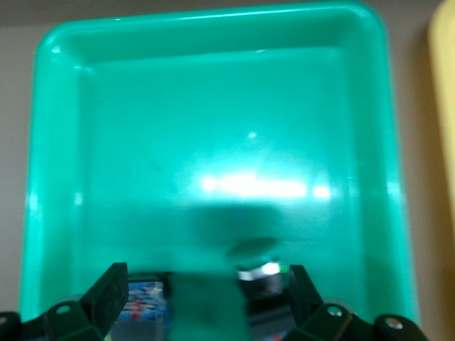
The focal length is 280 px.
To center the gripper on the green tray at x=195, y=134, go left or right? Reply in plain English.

Confirmed: left.

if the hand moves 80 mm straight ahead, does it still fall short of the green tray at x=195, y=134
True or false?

false

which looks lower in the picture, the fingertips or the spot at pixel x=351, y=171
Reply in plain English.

In the picture, the fingertips appear lower than the spot at pixel x=351, y=171.

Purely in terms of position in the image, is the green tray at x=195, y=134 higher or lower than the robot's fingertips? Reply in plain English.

In the image, the green tray at x=195, y=134 appears higher than the robot's fingertips.

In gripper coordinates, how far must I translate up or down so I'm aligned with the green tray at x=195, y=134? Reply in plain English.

You'd move 82 mm up.

